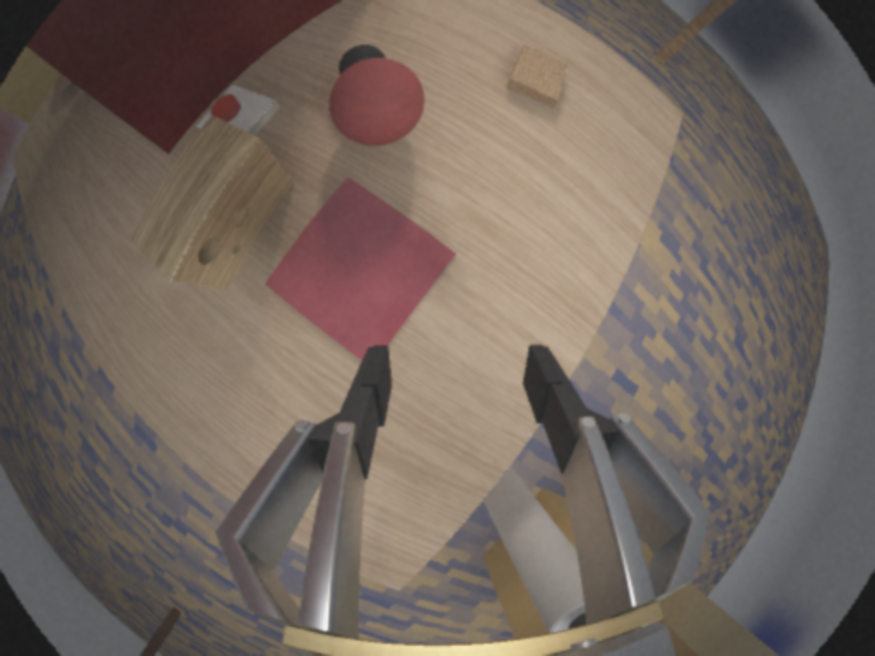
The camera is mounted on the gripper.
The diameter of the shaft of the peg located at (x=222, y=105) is 25 mm.
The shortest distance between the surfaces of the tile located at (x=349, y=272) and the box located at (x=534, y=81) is 161 mm.
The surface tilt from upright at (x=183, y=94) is 0 degrees.
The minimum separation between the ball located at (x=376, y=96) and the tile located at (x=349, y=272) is 26 mm.
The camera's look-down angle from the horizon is 83 degrees.
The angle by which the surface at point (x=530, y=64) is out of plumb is 90 degrees.
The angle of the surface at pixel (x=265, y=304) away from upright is 90 degrees.
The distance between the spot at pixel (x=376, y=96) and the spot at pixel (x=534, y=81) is 159 mm.
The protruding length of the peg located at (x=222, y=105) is 12 mm.
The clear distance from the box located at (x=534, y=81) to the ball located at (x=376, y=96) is 91 mm.
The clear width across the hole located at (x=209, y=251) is 19 mm.
